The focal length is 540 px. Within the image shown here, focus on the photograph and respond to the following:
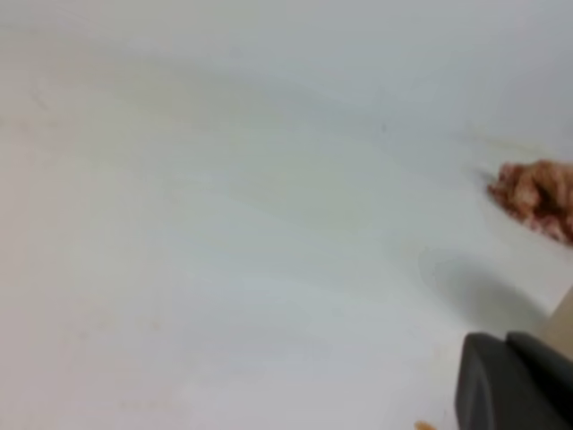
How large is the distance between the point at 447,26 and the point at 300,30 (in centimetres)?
14.7

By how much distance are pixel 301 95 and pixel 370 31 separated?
93 millimetres

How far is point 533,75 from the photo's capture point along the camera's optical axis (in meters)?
0.592

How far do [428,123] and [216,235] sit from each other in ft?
1.164

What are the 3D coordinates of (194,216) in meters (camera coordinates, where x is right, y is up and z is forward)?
(-0.056, 0.010, 0.372)

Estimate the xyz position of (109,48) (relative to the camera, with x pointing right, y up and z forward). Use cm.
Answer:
(-16.4, 17.9, 54.0)

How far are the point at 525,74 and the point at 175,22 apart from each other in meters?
0.372

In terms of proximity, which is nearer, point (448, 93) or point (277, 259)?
point (277, 259)

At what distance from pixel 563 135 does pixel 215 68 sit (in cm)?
41.1

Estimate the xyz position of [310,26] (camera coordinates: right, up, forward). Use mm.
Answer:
(33, 202, 542)

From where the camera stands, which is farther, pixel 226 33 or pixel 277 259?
pixel 226 33

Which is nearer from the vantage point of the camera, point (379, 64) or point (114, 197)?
point (114, 197)

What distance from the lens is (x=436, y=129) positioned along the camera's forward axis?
62.3cm

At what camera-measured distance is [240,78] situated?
0.567m

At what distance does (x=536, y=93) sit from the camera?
23.89 inches

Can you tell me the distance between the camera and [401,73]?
0.580 metres

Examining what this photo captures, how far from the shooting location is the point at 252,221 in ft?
1.267

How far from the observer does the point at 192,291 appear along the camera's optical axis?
317 mm

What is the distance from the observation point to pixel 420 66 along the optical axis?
22.71 inches

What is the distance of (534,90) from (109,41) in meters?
0.452

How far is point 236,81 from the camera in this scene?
1.847 feet
